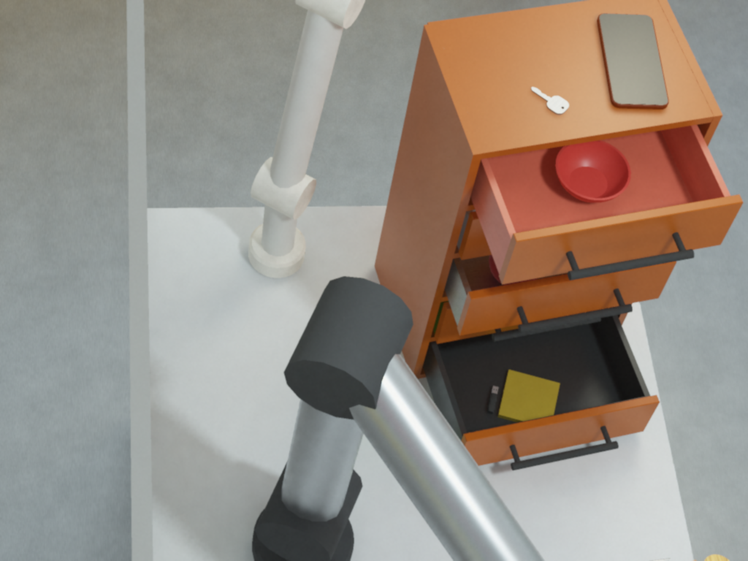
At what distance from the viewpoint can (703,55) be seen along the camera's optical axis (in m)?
3.557

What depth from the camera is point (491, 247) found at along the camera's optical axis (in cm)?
184.6

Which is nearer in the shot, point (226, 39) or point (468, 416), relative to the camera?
point (468, 416)

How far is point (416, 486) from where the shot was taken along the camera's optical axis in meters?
1.608

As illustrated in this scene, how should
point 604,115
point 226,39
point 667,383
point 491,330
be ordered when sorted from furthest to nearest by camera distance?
point 226,39 > point 667,383 > point 491,330 > point 604,115

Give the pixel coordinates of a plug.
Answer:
(492, 400)

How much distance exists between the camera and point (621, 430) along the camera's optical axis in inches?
86.62

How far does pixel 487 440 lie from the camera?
6.895 ft

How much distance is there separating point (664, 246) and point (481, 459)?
453 millimetres

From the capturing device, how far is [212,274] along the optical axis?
7.551 feet

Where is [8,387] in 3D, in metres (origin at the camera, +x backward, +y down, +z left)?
(-2.913, 0.199, 0.680)

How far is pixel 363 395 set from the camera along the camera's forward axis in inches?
62.40

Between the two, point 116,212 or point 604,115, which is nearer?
point 604,115

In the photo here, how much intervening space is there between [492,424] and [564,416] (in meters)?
0.124

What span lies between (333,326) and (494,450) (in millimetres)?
612

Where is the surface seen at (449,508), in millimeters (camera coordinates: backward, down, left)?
(-1603, 234, -77)

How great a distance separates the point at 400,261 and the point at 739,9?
177.6cm

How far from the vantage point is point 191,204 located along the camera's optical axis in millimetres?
3179

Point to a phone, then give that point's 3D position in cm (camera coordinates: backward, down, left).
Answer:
(632, 61), at (-188.7, -26.4, -31.1)
